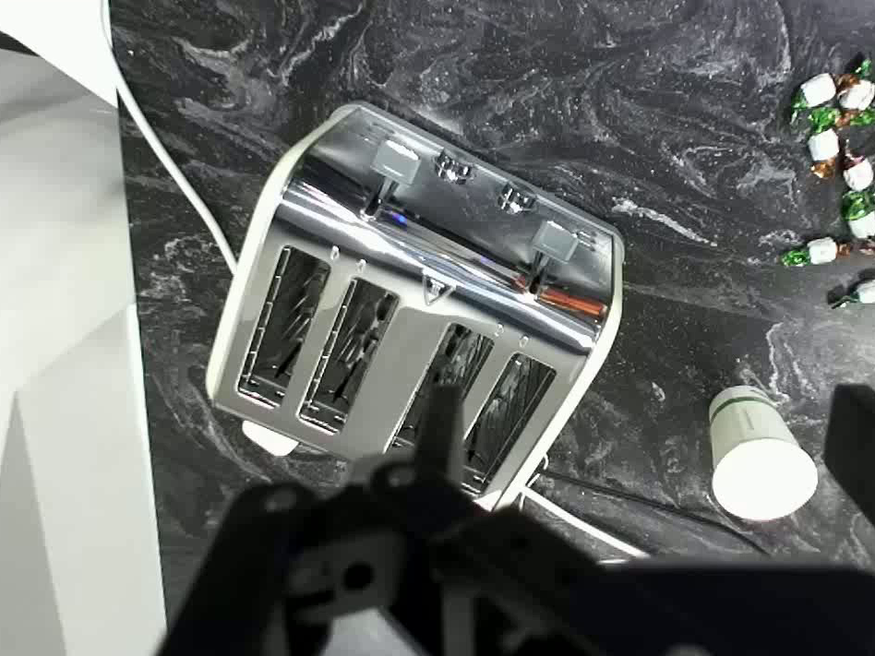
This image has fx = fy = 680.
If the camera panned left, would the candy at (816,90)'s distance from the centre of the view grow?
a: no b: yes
b
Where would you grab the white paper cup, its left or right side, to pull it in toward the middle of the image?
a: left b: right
a
